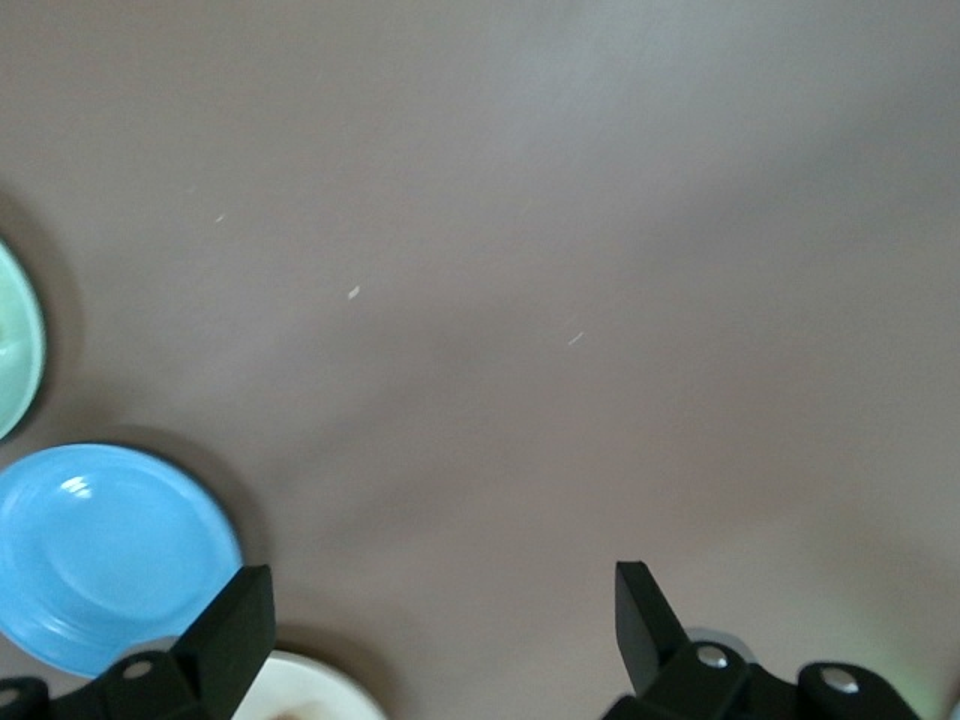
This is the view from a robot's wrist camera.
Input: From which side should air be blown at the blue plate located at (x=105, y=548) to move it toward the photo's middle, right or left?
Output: left
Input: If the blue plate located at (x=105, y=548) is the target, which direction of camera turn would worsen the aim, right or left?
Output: right
